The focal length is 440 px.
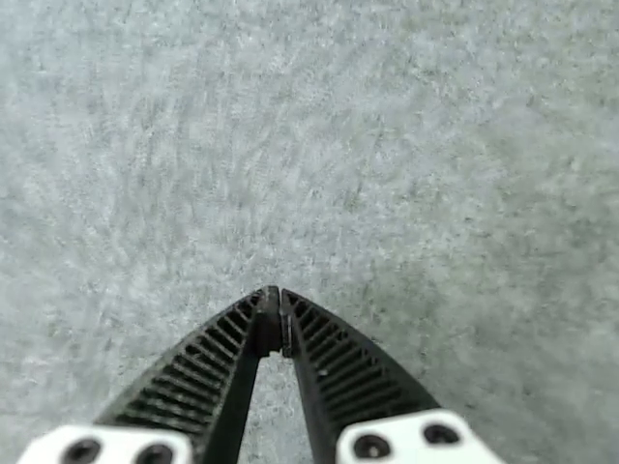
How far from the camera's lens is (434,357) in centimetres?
14.2

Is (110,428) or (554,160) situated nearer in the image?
(110,428)

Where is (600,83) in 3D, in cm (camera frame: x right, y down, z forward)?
(11.6, -5.5, 16.9)

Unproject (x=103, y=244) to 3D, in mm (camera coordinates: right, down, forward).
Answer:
(-73, 7, 166)

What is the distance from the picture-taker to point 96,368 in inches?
6.00

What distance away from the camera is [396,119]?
169 mm

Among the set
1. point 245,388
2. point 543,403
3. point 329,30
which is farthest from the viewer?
point 329,30

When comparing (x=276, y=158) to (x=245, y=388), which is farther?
(x=276, y=158)

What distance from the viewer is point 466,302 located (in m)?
0.147

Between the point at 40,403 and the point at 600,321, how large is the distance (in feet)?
0.636

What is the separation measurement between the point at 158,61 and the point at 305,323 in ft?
0.450

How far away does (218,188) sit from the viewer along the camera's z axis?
168 mm

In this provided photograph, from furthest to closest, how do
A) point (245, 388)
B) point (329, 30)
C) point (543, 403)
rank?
point (329, 30) → point (543, 403) → point (245, 388)

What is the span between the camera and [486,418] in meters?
0.136

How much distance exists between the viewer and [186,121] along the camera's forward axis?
7.01 inches

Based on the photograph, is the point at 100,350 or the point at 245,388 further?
the point at 100,350

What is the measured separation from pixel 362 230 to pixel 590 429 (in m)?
0.097

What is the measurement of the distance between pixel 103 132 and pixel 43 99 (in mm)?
35

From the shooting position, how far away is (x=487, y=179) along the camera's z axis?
15.9 centimetres

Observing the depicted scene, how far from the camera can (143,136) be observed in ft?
0.585

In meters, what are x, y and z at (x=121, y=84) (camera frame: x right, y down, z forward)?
(-0.076, -0.060, 0.188)

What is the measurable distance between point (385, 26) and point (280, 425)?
0.159 meters

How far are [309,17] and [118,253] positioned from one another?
125mm
